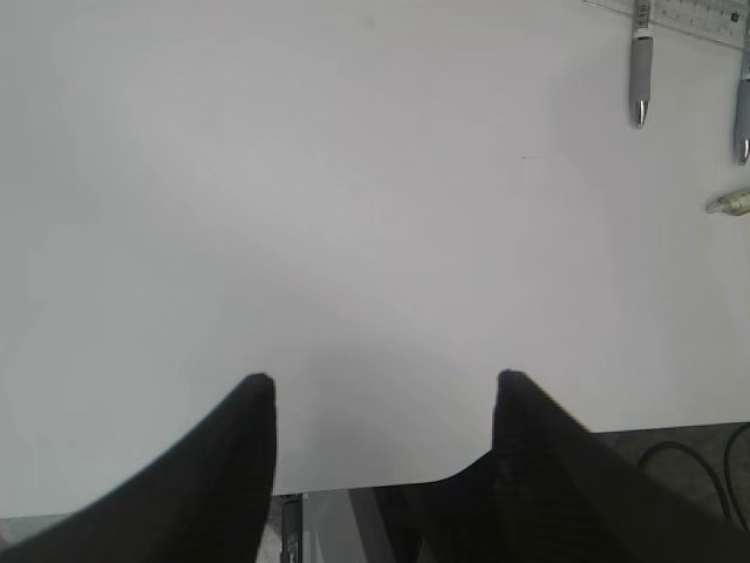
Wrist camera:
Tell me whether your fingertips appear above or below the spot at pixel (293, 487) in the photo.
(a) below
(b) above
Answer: (b) above
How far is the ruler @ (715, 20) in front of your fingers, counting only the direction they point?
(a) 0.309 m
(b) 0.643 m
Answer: (a) 0.309 m
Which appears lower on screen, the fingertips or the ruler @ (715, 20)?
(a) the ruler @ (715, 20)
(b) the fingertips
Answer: (b) the fingertips
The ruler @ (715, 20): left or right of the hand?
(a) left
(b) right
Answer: (b) right
